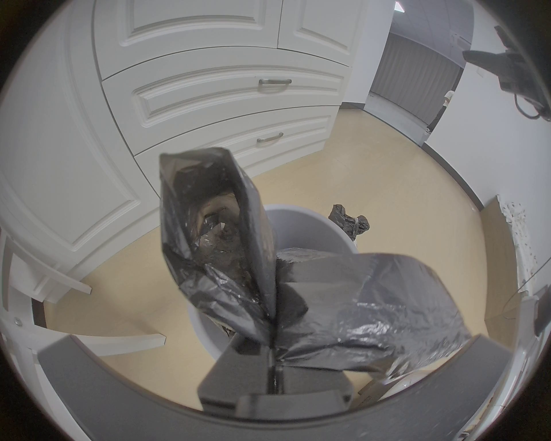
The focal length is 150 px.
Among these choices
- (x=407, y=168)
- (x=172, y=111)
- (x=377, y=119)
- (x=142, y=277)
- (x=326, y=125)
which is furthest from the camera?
(x=377, y=119)

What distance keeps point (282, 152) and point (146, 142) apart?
484mm

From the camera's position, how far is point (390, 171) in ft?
2.518

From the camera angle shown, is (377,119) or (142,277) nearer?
(142,277)

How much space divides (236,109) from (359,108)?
2.226 m

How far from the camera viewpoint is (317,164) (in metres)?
0.690

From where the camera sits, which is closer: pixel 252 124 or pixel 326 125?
pixel 252 124

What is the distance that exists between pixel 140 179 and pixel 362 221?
56.5cm

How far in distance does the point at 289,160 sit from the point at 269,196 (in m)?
0.241

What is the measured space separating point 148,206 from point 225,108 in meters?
0.349

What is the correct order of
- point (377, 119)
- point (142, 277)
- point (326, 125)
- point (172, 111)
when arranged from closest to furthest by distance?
point (172, 111), point (142, 277), point (326, 125), point (377, 119)

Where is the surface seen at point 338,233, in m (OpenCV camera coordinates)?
(0.094, 0.018, 0.209)

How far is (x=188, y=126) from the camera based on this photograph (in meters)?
0.286

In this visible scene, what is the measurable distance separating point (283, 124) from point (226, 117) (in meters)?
0.221

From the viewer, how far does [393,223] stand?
539mm

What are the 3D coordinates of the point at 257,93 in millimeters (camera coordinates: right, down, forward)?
(-46, -345, 324)

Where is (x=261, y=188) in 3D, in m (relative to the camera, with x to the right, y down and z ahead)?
(-0.049, -0.127, 0.570)

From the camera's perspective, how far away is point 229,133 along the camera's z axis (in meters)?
0.375

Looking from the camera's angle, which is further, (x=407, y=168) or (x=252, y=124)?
(x=407, y=168)

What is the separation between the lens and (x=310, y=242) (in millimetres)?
259

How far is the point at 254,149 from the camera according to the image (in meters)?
0.478

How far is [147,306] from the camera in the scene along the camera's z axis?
0.994ft

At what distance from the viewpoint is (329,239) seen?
0.225 meters
